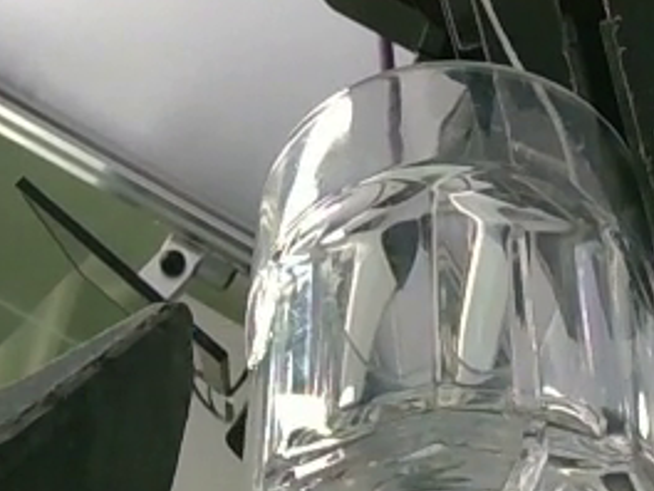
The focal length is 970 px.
If you measured from the camera, would the point at (598, 28) or the point at (623, 164) be closer? Reply in plain English.
The point at (623, 164) is nearer.

How far is the point at (201, 26) to the point at (395, 427)? Reply in plain English.
Best guess: 69.5 cm.

Camera-to-point at (521, 269) range? Reply in plain English.
Close to 14.1 cm.

What distance is the point at (201, 26) from the camera at? Reply in plain English.
About 78.2 cm.

Which one is closer to the lens, the point at (380, 145) or the point at (97, 145), in this image? Reply in plain English.
Looks like the point at (380, 145).

The point at (380, 145) to the point at (521, 269), how far? Reply in plain English.
Close to 3.8 cm.

How far into the scene is the point at (395, 427), counting from the camera? Reply in plain English.
Its depth is about 12.4 cm.

